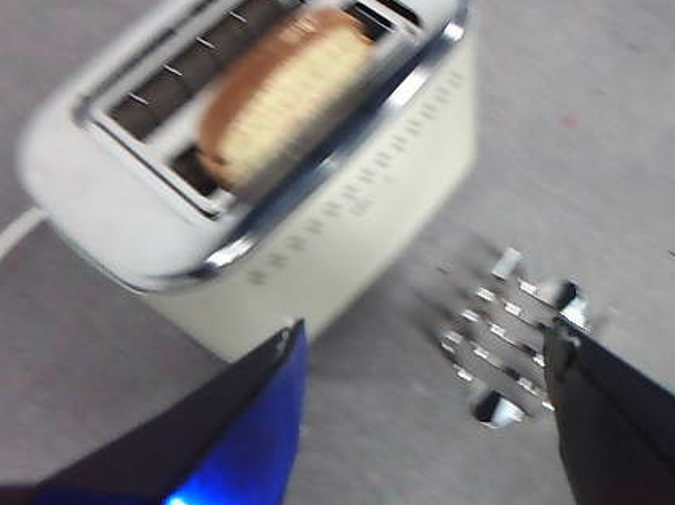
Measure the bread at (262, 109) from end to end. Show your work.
True span ≈ 10.9 cm
Edges: (208, 171), (347, 15)
Span in the image = √((347 - 208)² + (171 - 15)²) = 209 px
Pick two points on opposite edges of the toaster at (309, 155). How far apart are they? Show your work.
True span ≈ 21.8 cm
Edges: (159, 5), (402, 248)
Span in the image = √((402 - 159)² + (248 - 5)²) = 344 px
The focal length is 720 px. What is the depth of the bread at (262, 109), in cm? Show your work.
Depth = focal length · true span / span in the image = 720 · 10.9 / 209 = 37.6 cm
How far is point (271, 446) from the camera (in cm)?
10.8
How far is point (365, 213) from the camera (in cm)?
43.0
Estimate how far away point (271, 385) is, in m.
0.11
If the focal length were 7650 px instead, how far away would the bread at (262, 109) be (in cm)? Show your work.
Depth = focal length · true span / span in the image = 7650 · 10.9 / 209 = 399.0 cm
